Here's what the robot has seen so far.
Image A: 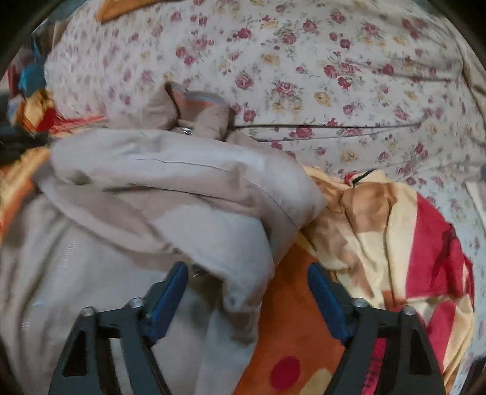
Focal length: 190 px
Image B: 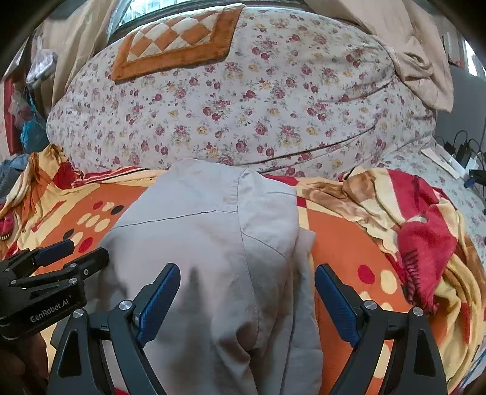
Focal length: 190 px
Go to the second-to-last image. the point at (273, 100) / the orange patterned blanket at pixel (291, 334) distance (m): 0.294
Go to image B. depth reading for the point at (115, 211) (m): 0.306
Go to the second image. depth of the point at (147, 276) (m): 0.128
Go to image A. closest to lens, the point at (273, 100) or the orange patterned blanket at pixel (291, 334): orange patterned blanket at pixel (291, 334)
